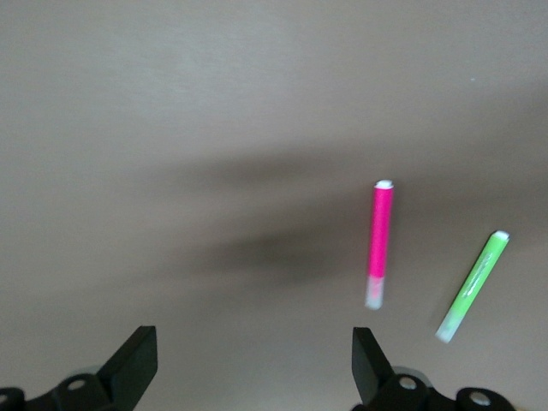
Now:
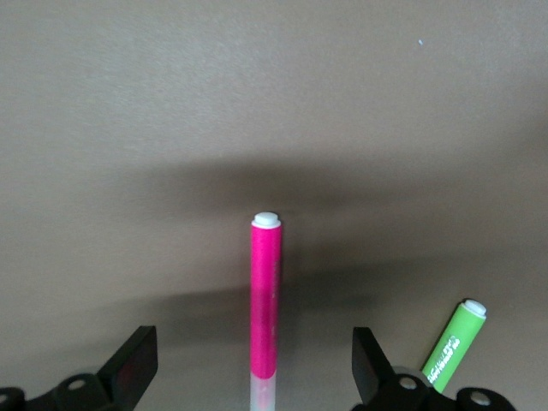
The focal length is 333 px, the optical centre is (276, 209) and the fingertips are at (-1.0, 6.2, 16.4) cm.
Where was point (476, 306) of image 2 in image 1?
[502, 234]
